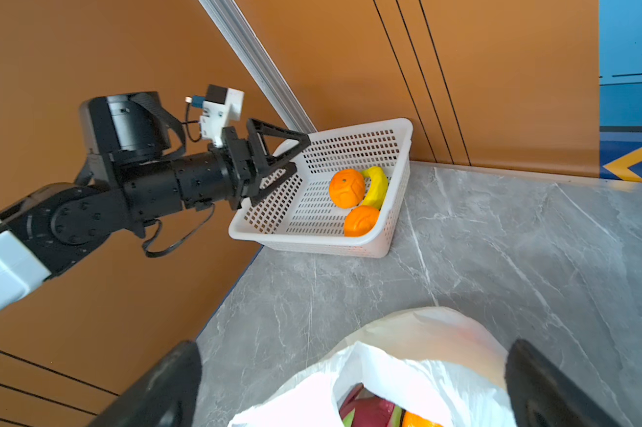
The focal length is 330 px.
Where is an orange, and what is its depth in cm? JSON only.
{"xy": [348, 184], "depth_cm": 65.8}
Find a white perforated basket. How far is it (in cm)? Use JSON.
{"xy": [296, 221], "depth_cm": 72.8}
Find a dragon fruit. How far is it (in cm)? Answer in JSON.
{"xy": [371, 416], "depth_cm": 35.3}
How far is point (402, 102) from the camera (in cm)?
62.2
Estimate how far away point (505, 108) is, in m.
0.513
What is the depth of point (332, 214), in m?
0.694
